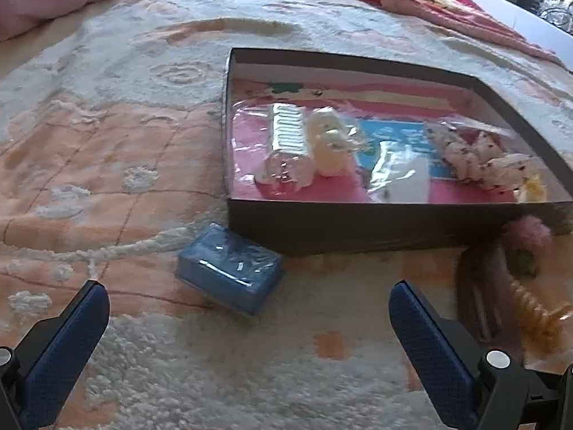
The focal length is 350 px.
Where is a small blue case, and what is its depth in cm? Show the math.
Pixel: (229, 270)
Opposite edges: (186, 246), (272, 291)
Span in pixels = √((272 - 186)² + (291 - 246)²) = 97 px
True span ≈ 4.3 cm
Depth = focal length · true span / span in pixels = 350 · 4.3 / 97 = 15.5 cm
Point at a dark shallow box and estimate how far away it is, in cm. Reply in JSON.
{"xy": [407, 226], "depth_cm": 17.5}
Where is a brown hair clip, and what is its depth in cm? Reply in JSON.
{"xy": [483, 294], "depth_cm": 14.4}
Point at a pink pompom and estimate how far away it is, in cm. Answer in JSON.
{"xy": [531, 233], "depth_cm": 15.9}
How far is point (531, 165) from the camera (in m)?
0.191
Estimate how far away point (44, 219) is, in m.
0.189
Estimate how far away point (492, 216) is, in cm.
17.3
